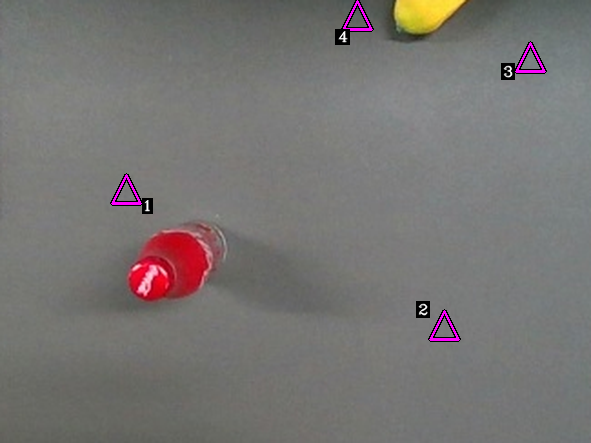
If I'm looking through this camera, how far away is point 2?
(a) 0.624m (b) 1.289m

a

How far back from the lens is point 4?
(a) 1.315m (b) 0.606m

b

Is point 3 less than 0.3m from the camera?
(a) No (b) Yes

a

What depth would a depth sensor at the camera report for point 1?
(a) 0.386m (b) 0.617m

b

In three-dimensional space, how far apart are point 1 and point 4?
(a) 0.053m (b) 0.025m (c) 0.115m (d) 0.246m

d

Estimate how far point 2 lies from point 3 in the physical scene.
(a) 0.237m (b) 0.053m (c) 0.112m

a

